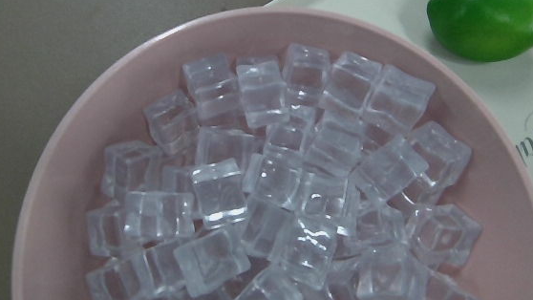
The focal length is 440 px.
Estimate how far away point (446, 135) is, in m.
0.199
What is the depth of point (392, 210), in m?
0.204
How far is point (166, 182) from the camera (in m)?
0.209
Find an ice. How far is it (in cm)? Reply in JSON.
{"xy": [213, 258], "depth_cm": 19.7}
